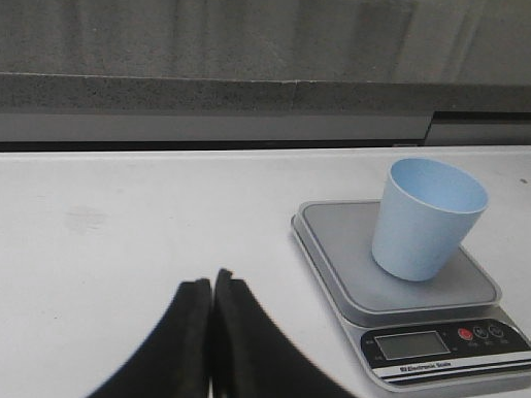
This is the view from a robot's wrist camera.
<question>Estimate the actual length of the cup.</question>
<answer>10.2 cm.</answer>
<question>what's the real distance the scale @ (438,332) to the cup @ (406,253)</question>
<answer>6.7 cm.</answer>
